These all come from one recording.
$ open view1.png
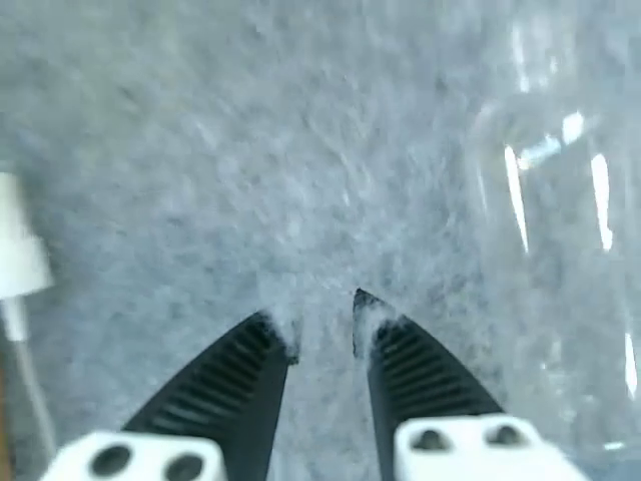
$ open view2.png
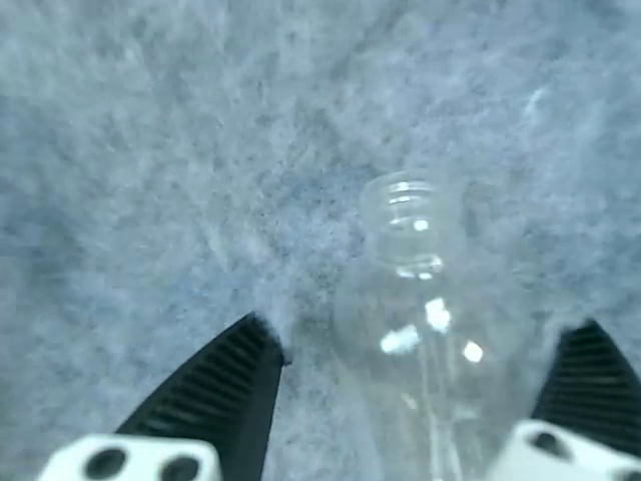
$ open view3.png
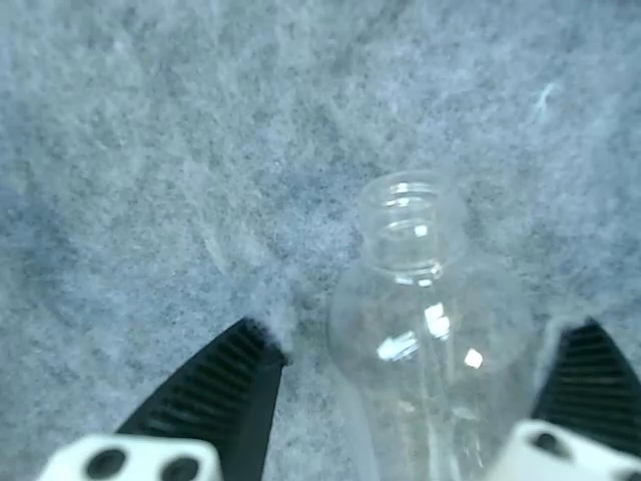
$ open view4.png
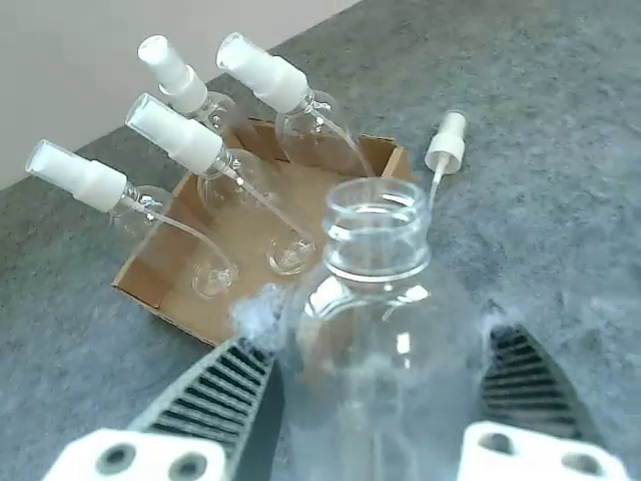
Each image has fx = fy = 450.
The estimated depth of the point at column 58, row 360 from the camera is three hundred fifty-two millimetres.
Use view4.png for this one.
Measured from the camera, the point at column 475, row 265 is two hundred sixty-two millimetres away.
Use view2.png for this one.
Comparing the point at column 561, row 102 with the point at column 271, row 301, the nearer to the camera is the point at column 561, row 102.
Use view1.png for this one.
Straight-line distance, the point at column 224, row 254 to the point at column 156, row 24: seventy-one millimetres.
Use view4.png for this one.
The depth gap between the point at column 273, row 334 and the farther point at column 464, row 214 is one hundred sixty-four millimetres.
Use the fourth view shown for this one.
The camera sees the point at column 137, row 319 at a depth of three hundred forty-one millimetres.
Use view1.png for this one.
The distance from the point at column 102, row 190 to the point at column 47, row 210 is twenty-one millimetres.
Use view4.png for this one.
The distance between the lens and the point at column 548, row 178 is two hundred seventy-two millimetres.
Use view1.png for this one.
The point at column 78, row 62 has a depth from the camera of one hundred thirty-six millimetres.
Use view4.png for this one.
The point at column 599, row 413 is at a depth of two hundred nine millimetres.
